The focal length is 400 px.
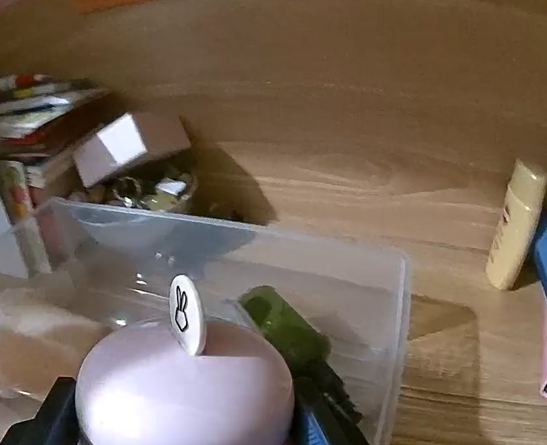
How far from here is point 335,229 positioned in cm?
34.7

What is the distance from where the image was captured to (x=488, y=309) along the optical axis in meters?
0.264

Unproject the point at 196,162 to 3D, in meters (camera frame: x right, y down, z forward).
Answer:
(-0.067, -0.054, 0.346)

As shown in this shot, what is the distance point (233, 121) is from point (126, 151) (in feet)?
0.302

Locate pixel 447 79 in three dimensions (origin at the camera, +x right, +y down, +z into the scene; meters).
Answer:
(0.131, -0.106, 0.261)

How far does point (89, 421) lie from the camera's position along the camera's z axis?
0.079 metres

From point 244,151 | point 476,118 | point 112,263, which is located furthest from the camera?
point 244,151

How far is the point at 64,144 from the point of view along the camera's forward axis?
0.917ft

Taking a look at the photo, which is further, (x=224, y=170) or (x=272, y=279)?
(x=224, y=170)

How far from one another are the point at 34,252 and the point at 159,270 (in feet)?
0.307

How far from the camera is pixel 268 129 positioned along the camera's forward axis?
32.0 cm

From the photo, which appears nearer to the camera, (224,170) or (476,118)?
(476,118)

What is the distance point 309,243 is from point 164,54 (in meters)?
0.200

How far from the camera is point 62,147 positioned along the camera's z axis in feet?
0.914

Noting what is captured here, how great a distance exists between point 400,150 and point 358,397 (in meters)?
0.186

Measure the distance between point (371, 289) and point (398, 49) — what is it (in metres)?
0.171

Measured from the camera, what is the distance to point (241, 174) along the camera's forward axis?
344 millimetres

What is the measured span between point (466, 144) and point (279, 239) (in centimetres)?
17.5

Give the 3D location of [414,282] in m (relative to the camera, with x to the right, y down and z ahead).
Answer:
(0.110, 0.041, 0.291)

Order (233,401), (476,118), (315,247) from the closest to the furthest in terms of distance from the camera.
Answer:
1. (233,401)
2. (315,247)
3. (476,118)

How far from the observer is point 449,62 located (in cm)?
25.4

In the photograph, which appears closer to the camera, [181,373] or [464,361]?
[181,373]

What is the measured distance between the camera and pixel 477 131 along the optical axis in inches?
10.70
